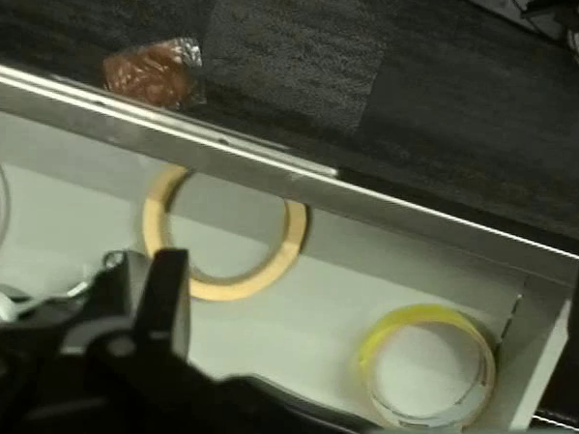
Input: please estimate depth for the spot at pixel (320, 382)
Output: About 19.7 in
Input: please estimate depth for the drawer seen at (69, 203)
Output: About 19.0 in
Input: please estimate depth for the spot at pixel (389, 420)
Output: About 19.4 in
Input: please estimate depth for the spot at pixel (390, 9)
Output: About 47.6 in
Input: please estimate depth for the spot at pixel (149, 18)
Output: About 47.6 in
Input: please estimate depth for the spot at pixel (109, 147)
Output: About 18.8 in
